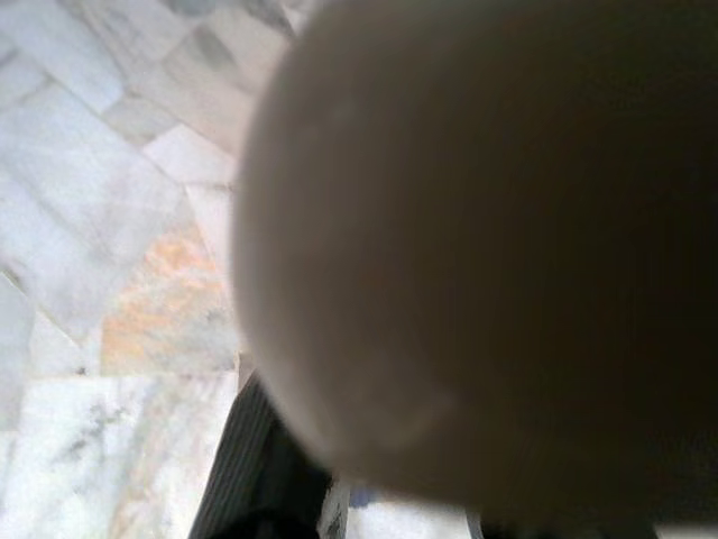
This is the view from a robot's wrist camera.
Find the depth of the point at (99, 465). Use centimetres. Answer in a sentence.
The camera is 67.4 centimeters from the point at (99, 465).
distance from camera to the point at (574, 189)? Use centimetres. Answer in a sentence.
The camera is 8.3 centimeters from the point at (574, 189).
How far is the point at (564, 285) away from the point at (107, 311)? Use centimetres. Tell me briefly.
Looks like 82.9 centimeters.
Given the point at (564, 285) and the point at (92, 399), return the one closer to the camera. Answer in a sentence.
It's the point at (564, 285).
Camera distance of the point at (452, 291)? Use centimetres. Tell me briefly.
8.9 centimeters, roughly.
Compute the depth of the point at (441, 431) in camera coordinates. Use centimetres. Answer in a sentence.
The point at (441, 431) sits about 9.5 centimeters away.
Please compute the straight-line distance between the point at (452, 291) and the point at (92, 399). Use centimetres. Tell me briefly.
About 78.4 centimeters apart.
